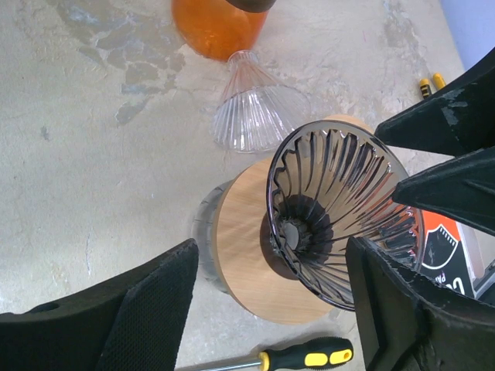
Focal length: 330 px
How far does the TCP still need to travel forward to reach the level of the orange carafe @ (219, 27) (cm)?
23.1 cm
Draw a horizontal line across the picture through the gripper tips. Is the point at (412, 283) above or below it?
below
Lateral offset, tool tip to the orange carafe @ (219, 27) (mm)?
left 62 mm
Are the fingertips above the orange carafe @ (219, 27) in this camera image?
no
